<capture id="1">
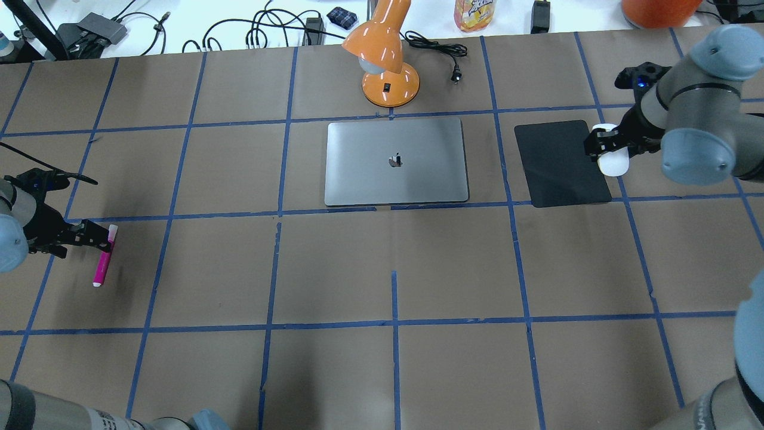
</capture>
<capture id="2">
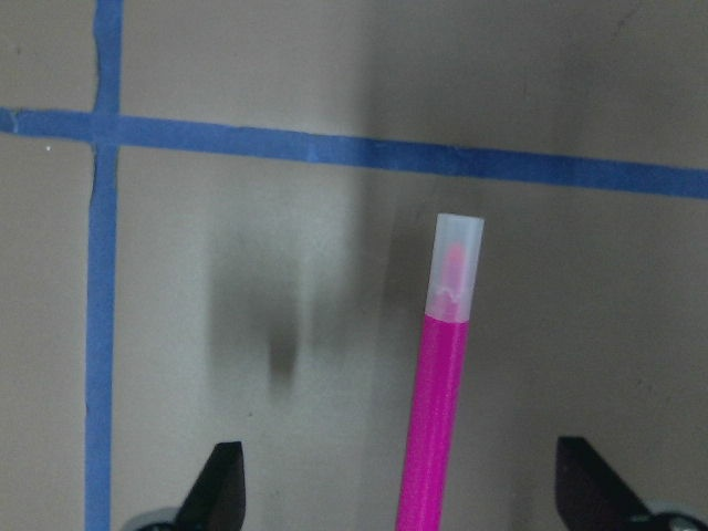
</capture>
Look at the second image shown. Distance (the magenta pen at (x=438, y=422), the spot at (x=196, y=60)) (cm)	15.2
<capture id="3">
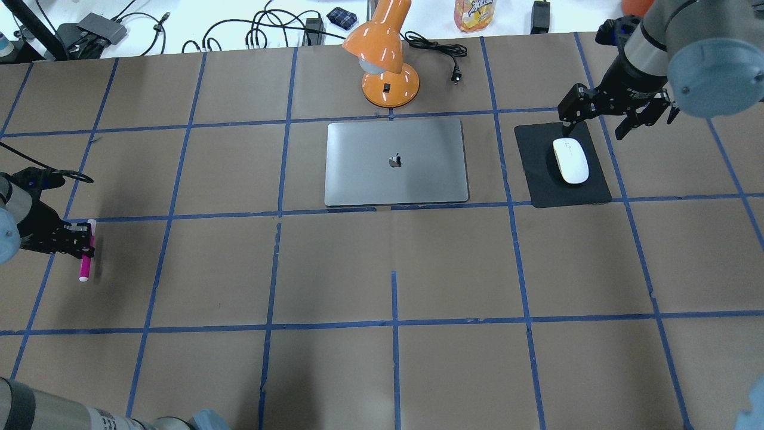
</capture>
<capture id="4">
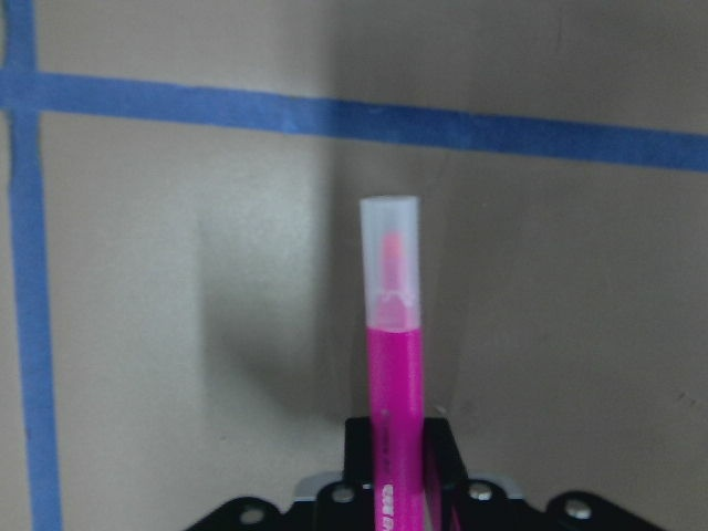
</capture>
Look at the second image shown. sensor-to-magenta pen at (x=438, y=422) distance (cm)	18.8
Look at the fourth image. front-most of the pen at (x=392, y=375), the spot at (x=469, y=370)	pen at (x=392, y=375)
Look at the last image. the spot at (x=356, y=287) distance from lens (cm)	15.5
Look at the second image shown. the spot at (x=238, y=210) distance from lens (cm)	18.3
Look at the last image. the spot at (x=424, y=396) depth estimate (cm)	16.5
